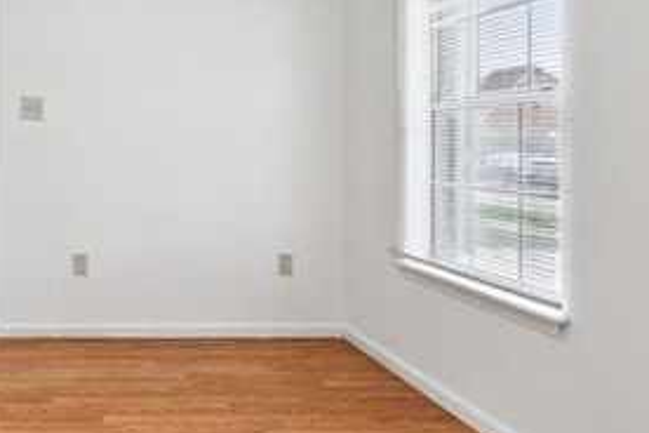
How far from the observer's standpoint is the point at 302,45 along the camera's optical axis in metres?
4.55

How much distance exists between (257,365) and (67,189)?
1.50 meters

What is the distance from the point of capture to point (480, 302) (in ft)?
10.7

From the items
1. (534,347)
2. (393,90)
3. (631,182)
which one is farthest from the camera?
(393,90)

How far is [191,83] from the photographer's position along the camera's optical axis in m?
4.42

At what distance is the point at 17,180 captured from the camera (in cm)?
422

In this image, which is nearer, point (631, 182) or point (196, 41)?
point (631, 182)

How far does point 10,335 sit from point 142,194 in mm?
1143

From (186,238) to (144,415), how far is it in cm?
144

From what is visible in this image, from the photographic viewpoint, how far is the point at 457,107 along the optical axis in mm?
3484

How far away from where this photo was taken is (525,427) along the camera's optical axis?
3.08m

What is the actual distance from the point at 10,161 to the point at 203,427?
80.7 inches

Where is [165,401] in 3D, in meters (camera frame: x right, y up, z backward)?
(-0.73, -0.83, -3.46)

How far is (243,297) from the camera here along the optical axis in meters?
4.63

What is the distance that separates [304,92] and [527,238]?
197 cm

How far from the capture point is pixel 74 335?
4409 mm

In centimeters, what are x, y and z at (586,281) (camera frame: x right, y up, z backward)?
(83, -19, -271)

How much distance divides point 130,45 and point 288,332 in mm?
1982

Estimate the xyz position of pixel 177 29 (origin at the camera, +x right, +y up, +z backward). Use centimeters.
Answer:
(-88, 113, -436)

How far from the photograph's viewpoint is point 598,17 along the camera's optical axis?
2.56 meters

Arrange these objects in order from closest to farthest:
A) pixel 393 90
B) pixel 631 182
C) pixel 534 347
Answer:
pixel 631 182
pixel 534 347
pixel 393 90

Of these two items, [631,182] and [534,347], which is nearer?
[631,182]

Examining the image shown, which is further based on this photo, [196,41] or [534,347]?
[196,41]
